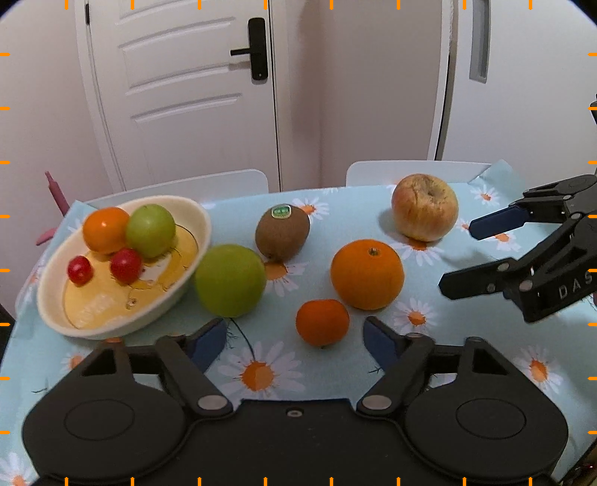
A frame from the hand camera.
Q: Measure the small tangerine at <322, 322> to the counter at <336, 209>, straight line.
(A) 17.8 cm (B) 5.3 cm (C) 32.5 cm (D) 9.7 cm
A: (A) 17.8 cm
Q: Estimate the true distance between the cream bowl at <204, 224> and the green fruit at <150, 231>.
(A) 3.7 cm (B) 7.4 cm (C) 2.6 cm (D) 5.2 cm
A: (D) 5.2 cm
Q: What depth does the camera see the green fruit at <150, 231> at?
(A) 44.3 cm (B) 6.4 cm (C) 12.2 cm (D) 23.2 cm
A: (D) 23.2 cm
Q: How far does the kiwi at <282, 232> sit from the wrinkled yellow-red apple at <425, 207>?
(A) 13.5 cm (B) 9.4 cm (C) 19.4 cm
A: (A) 13.5 cm
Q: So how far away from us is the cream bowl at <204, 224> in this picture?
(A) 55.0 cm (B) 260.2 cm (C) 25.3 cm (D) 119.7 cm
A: (C) 25.3 cm
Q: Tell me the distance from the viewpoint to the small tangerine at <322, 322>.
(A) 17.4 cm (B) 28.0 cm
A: (A) 17.4 cm
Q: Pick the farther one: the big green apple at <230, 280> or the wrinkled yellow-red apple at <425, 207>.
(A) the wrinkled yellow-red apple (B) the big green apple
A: (A) the wrinkled yellow-red apple
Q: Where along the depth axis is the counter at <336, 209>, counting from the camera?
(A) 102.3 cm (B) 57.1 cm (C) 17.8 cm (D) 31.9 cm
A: (D) 31.9 cm
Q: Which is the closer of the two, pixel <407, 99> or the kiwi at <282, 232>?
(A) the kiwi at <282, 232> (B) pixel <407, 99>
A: (A) the kiwi at <282, 232>
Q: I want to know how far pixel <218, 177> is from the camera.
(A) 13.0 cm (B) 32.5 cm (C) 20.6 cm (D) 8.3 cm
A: (B) 32.5 cm
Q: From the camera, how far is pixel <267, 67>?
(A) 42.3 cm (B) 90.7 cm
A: (B) 90.7 cm
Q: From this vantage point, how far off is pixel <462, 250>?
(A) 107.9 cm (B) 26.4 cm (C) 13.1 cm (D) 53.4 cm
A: (B) 26.4 cm
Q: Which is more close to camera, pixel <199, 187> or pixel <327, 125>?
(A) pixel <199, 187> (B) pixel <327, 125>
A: (A) pixel <199, 187>
